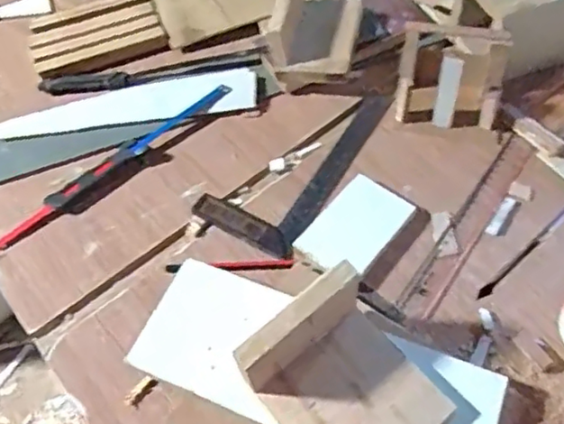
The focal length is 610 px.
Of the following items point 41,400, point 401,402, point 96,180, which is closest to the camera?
point 401,402

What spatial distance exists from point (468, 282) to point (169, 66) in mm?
456

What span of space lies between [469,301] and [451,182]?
13.8 cm

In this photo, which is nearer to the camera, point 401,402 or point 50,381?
point 401,402

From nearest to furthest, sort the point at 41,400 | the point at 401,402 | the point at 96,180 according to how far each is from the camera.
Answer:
the point at 401,402
the point at 96,180
the point at 41,400

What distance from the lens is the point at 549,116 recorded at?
26.47 inches

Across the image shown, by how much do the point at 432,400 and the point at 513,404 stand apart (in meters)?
0.09

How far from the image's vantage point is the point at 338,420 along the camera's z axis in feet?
1.55

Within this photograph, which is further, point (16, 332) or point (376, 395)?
point (16, 332)

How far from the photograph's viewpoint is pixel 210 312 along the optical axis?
1.804 feet

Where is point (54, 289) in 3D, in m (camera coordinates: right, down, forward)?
(-0.229, 0.077, 0.623)

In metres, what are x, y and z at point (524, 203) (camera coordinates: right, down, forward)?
(0.254, -0.009, 0.630)

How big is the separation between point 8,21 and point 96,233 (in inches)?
16.66

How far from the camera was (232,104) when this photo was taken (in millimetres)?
731

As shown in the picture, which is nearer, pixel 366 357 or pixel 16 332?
pixel 366 357

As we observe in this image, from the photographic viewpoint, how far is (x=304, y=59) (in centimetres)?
71.2

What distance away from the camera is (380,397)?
479mm

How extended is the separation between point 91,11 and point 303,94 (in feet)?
1.08

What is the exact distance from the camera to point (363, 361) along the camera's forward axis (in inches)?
19.91

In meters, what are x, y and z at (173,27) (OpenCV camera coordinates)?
(-0.143, -0.243, 0.799)

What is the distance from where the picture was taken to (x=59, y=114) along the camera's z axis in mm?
748

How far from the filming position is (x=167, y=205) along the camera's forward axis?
66.9cm

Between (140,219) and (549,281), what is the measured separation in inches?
16.52
